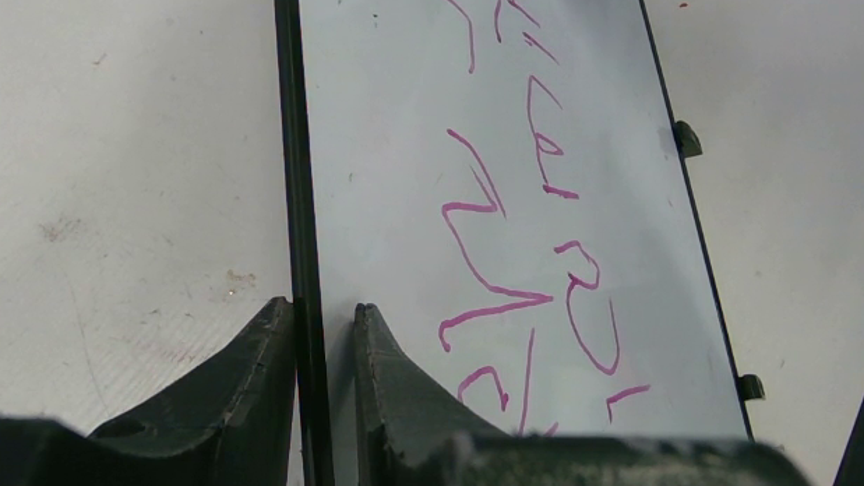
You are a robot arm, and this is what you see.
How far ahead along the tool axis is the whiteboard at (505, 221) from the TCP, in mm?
About 57mm along the axis.
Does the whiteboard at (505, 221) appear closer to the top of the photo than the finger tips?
Yes.
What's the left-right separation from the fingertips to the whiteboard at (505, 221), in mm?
Probably 60mm to the right.
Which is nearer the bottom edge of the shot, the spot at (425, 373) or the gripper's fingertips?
The spot at (425, 373) is nearer the bottom of the shot than the gripper's fingertips.
